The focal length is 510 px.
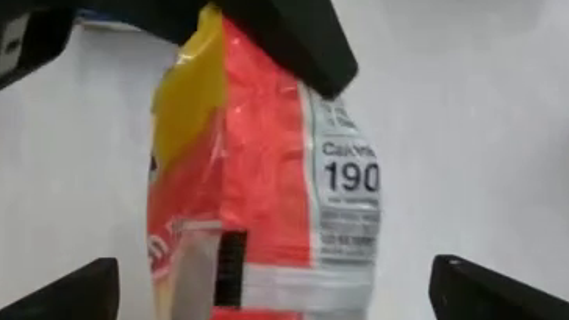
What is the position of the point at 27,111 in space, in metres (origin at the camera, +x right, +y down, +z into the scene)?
(-0.157, -0.030, 0.295)

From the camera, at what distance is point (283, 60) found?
0.326 feet

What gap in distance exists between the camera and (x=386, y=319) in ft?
0.773

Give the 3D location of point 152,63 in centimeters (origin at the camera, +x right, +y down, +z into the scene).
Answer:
(-8.5, -6.2, 32.1)

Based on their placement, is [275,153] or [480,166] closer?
[275,153]

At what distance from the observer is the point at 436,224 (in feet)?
0.870

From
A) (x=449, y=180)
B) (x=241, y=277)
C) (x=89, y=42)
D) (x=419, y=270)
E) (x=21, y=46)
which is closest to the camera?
(x=241, y=277)

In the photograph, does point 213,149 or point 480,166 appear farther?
point 480,166

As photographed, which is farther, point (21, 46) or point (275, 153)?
point (21, 46)

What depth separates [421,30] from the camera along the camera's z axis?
1.132ft

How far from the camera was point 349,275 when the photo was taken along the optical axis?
0.095 m

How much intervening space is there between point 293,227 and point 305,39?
35mm

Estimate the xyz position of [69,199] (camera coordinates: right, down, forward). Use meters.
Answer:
(-0.117, 0.021, 0.262)

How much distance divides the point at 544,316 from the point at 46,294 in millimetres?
78

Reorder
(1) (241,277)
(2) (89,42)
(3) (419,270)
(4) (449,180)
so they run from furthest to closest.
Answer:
1. (2) (89,42)
2. (4) (449,180)
3. (3) (419,270)
4. (1) (241,277)

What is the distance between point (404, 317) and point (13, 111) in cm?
25.0

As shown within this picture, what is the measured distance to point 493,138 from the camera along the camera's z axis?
0.298 m

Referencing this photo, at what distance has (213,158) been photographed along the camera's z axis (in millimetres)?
93

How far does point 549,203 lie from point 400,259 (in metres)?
0.086

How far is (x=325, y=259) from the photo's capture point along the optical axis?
3.66 inches

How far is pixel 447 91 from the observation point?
0.316 m

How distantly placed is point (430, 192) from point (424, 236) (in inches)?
1.04

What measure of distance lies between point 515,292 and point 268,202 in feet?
0.145
